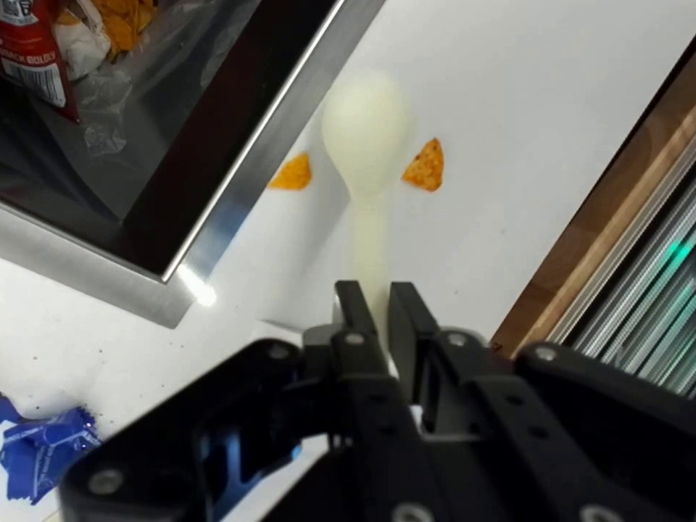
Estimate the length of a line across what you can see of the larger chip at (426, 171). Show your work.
Actual span ~ 2.2 cm
Edges: (415, 186), (442, 152)
Apparent span = sqrt((442 - 415)**2 + (186 - 152)**2) = 43 px
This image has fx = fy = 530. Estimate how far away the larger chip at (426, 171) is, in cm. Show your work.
Depth = focal length * actual span / apparent span = 530 * 2.2 / 43 = 27.1 cm
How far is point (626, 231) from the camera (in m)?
0.446
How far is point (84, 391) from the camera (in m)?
0.221
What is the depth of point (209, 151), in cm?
23.6
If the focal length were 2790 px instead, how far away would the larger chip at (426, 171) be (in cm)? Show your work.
Depth = focal length * actual span / apparent span = 2790 * 2.2 / 43 = 142.7 cm
